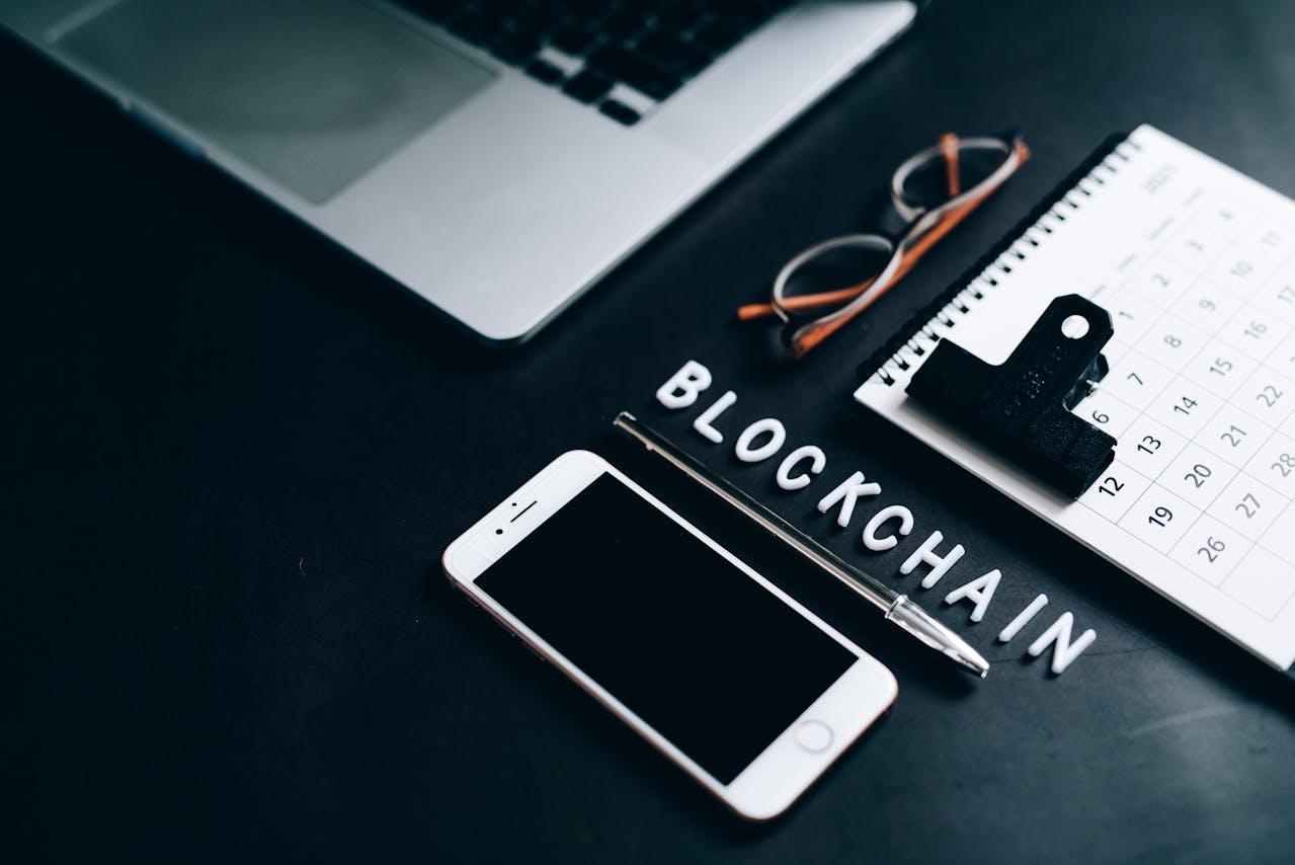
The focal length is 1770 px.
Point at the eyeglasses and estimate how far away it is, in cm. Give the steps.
Location: (882, 255)
Endpoints: (739, 320), (1017, 136)
Span in the image = √((1017 − 739)² + (320 − 136)²) = 333 px
Physical span ≈ 11.7 cm
Depth = focal length × physical span ÷ span in the image = 1770 × 11.7 ÷ 333 = 62.2 cm
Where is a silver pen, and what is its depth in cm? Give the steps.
Location: (815, 552)
Endpoints: (618, 417), (988, 671)
Span in the image = √((988 − 618)² + (671 − 417)²) = 449 px
Physical span ≈ 13.7 cm
Depth = focal length × physical span ÷ span in the image = 1770 × 13.7 ÷ 449 = 54.0 cm
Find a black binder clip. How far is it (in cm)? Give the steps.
Location: (1031, 395)
Endpoints: (909, 382), (1114, 440)
Span in the image = √((1114 − 909)² + (440 − 382)²) = 213 px
Physical span ≈ 6.6 cm
Depth = focal length × physical span ÷ span in the image = 1770 × 6.6 ÷ 213 = 54.8 cm
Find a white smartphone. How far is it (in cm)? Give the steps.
Location: (669, 633)
Endpoints: (495, 509), (840, 750)
Span in the image = √((840 − 495)² + (750 − 509)²) = 421 px
Physical span ≈ 12.7 cm
Depth = focal length × physical span ÷ span in the image = 1770 × 12.7 ÷ 421 = 53.4 cm
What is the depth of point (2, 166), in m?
0.69
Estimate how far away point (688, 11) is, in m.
0.67
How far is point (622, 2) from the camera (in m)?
0.68
